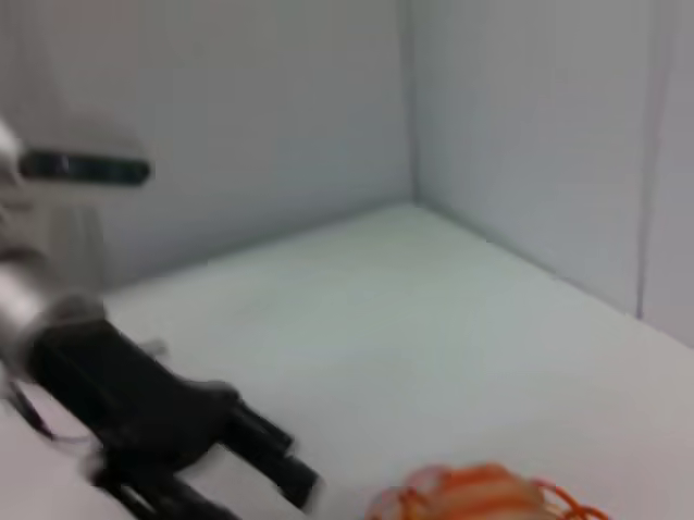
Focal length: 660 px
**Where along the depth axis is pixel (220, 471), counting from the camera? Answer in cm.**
48.1

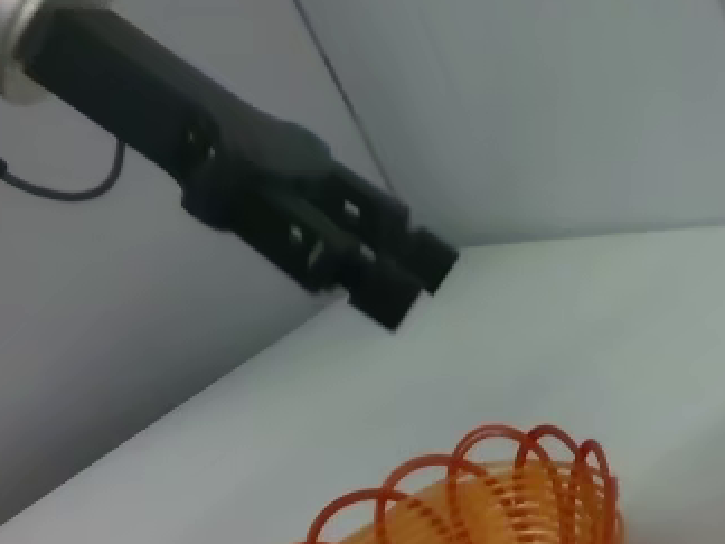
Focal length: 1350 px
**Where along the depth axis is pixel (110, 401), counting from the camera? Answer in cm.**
92.4

